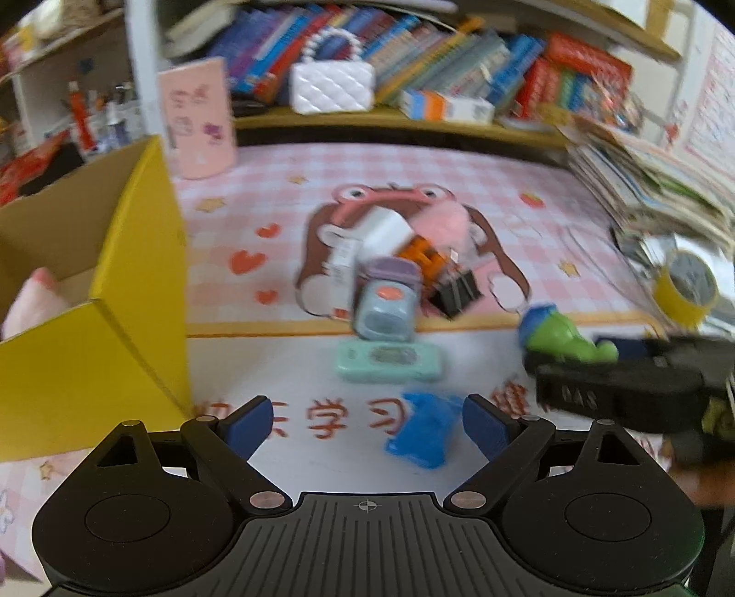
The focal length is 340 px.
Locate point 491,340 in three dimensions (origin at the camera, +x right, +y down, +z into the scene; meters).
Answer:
(0.092, 0.018, 0.247)

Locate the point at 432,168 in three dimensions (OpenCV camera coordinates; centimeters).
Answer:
(8.5, -20.1, 43.4)

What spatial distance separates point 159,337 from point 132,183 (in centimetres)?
9.8

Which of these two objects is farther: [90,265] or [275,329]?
[90,265]

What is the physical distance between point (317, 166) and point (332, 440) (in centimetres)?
35.3

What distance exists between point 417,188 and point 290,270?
20.1 centimetres

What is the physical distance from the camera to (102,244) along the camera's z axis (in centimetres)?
26.5

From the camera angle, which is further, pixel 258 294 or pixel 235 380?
pixel 258 294

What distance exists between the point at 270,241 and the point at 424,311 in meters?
0.16

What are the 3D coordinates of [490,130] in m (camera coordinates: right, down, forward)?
(0.196, -0.301, 0.475)

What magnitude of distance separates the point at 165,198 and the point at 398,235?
190 millimetres

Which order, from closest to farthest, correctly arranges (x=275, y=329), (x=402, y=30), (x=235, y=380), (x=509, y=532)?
(x=509, y=532) < (x=235, y=380) < (x=275, y=329) < (x=402, y=30)

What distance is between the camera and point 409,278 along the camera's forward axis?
0.22 metres

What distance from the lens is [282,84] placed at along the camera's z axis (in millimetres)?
454

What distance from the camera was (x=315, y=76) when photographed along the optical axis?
40.9cm

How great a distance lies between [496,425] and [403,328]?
120 millimetres

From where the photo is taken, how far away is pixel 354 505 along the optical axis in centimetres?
5.9

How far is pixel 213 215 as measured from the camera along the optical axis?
337 mm

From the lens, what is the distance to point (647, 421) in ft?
0.34

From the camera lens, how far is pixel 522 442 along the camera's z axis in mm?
80

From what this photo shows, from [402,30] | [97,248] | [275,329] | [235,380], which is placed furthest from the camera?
[402,30]

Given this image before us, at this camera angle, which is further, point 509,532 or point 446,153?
point 446,153

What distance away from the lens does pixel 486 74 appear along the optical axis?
45.6 cm
